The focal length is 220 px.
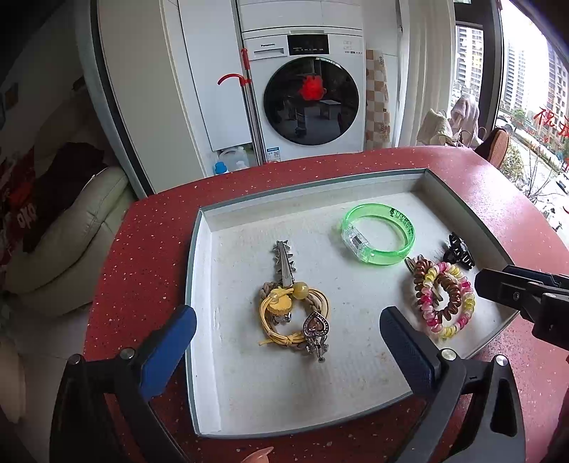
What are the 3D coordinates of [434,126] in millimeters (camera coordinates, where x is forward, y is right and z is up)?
(620, 570, 452)

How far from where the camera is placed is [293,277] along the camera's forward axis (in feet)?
0.62

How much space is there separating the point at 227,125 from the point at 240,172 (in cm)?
84.1

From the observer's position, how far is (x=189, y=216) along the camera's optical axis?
0.28 m

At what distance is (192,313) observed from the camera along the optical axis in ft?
0.34

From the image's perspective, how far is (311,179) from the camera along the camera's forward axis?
0.30m

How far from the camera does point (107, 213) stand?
23.16 inches

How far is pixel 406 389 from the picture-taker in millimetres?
115

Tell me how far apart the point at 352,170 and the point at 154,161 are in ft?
2.64

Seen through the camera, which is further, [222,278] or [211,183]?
[211,183]

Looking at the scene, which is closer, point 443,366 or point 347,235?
point 443,366

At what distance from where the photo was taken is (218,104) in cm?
88.5

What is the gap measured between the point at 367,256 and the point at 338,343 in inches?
3.15

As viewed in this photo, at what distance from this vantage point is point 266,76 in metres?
0.80

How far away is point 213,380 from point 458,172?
0.46 meters

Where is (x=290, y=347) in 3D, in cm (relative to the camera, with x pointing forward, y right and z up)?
(15.0, 0.3, -7.7)

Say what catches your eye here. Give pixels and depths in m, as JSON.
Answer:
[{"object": "tray", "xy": [199, 271], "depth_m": 0.185}]

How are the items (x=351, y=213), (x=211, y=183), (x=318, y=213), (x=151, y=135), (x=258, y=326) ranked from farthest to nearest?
1. (x=151, y=135)
2. (x=211, y=183)
3. (x=318, y=213)
4. (x=351, y=213)
5. (x=258, y=326)
